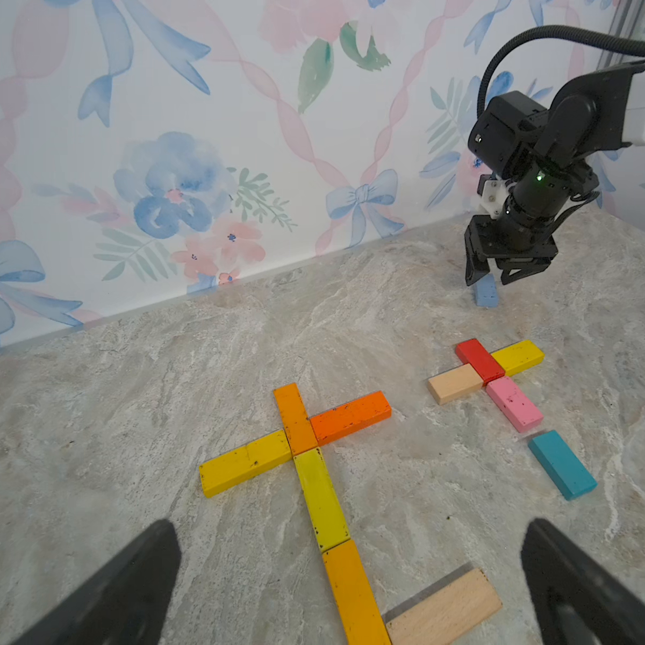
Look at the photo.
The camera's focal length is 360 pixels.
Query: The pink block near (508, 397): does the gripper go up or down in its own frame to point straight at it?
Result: The gripper should go down.
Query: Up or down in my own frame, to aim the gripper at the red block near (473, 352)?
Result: It's down.
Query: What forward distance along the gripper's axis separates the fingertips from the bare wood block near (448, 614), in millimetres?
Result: Around 91 mm forward.
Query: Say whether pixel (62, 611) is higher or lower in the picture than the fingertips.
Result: Pixel (62, 611) is lower in the picture.
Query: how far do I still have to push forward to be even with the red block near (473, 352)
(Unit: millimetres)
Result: 334 mm more.
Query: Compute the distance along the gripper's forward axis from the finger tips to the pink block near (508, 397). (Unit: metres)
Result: That'd be 0.270 m.
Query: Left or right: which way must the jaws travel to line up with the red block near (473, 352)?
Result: Right!
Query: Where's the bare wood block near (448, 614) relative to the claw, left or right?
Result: Pretty sure it's right.
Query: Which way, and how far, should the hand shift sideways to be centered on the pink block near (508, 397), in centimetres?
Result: It comes to 17.7 cm right.
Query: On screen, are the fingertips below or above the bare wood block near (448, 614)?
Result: The fingertips appear above the bare wood block near (448, 614) in the photo.
